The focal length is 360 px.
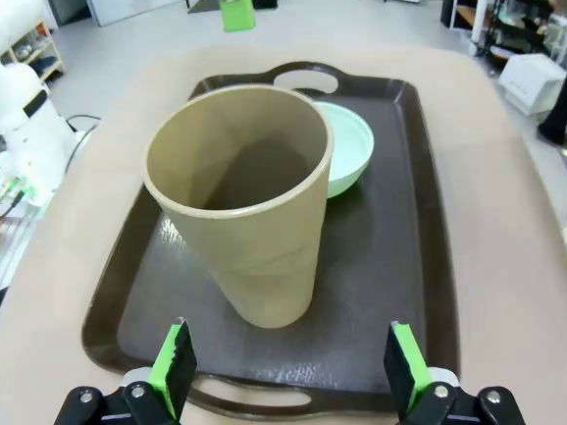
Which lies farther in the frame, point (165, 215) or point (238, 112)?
point (165, 215)

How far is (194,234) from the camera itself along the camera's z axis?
147 millimetres

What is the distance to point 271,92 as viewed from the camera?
7.03 inches

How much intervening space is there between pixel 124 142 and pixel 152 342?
0.914 ft

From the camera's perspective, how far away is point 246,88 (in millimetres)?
180

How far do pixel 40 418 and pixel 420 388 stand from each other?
305 millimetres

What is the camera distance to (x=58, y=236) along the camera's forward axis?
0.342 m

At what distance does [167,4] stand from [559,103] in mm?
3763

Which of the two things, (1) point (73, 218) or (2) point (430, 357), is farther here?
(1) point (73, 218)

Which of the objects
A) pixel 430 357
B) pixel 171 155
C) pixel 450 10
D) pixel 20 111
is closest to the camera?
pixel 171 155

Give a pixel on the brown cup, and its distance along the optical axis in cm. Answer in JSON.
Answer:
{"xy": [242, 196], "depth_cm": 23.3}

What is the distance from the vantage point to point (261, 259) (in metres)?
0.162

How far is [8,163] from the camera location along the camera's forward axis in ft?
1.740

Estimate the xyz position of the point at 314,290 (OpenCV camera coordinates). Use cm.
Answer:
(2.5, 6.2, 27.9)

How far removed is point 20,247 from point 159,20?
130.02 inches

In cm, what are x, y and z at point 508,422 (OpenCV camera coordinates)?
(6.3, 5.8, 7.3)

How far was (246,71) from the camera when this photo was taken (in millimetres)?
505

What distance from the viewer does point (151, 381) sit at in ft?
0.337
